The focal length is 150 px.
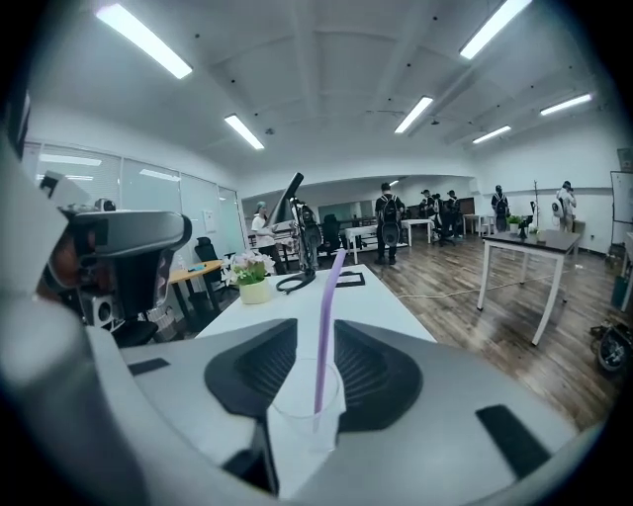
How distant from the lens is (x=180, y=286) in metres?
1.77

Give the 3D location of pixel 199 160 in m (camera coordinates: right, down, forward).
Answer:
(-2.469, -1.874, 2.349)

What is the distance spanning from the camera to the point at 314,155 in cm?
375.9

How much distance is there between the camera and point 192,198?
221.1 cm

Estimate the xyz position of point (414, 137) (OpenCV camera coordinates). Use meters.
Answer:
(2.975, -3.421, 3.403)

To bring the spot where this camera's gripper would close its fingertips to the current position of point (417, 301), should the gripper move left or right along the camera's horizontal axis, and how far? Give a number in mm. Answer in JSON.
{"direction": "right", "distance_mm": 1165}

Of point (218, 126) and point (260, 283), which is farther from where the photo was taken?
point (218, 126)

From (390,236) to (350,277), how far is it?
2.45 meters

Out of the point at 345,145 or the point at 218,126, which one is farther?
the point at 345,145

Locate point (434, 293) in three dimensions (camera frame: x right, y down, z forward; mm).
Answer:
(1466, 540, 1537)

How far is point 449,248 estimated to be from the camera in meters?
3.02

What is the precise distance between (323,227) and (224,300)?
8.033 feet

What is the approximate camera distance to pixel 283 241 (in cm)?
329.4

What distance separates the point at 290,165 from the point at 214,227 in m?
2.61

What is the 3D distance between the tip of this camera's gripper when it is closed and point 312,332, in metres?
0.28

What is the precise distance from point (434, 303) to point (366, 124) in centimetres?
435.4

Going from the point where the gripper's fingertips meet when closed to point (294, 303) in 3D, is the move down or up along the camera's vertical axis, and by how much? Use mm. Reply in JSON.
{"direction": "down", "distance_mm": 135}

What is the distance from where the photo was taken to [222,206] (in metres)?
3.15

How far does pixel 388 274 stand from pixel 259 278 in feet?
7.67

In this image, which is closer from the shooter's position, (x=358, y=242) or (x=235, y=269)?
(x=235, y=269)

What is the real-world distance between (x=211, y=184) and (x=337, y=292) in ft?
12.02

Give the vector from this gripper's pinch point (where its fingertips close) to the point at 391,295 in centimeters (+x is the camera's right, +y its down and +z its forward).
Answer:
(24.6, 9.6, 33.4)

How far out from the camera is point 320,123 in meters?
3.09

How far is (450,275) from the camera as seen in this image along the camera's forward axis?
1831mm

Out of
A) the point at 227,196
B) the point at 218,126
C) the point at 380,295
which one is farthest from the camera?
the point at 227,196

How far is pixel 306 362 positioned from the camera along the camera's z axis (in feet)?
0.84

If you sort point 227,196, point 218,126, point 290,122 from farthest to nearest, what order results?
point 227,196, point 290,122, point 218,126
